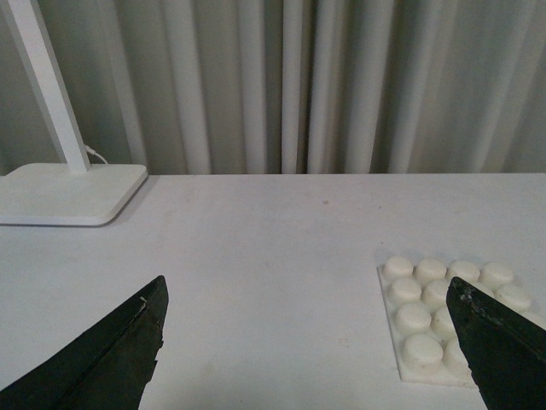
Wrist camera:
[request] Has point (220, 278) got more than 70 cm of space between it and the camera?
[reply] No
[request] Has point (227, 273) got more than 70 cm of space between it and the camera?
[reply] No
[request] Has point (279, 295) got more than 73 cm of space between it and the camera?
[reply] No
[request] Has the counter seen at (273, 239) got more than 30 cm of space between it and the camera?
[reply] Yes
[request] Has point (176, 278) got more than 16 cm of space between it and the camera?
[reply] Yes
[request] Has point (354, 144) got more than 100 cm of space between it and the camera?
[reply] No
